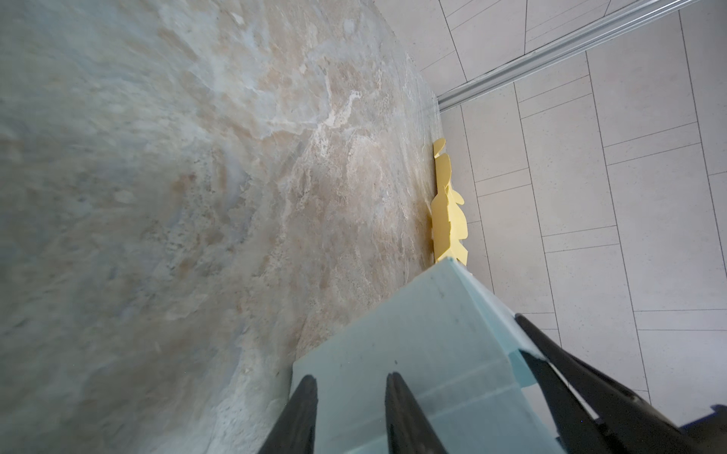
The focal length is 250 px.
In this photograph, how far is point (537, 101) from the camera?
1.992 feet

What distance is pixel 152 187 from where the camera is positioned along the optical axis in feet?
0.332

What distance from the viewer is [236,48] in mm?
146

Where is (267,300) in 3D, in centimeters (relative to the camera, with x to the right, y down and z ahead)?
(-4.5, 3.0, 13.7)

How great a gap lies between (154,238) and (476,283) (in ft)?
0.420

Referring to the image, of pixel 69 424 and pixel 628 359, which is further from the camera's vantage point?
pixel 628 359

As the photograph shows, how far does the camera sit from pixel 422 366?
0.304 feet

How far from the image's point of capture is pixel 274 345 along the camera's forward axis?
13.7 cm

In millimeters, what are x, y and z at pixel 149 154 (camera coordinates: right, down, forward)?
(-81, -33, 102)

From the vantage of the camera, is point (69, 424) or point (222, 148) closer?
point (69, 424)

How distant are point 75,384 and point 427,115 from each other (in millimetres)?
585

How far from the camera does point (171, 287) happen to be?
0.102 metres

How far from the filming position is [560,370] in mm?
134

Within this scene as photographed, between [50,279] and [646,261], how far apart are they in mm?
846

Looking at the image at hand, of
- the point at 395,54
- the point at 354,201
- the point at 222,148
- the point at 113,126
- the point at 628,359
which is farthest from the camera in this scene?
the point at 628,359

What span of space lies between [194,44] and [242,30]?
4.0cm

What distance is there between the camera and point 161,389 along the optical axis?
94mm
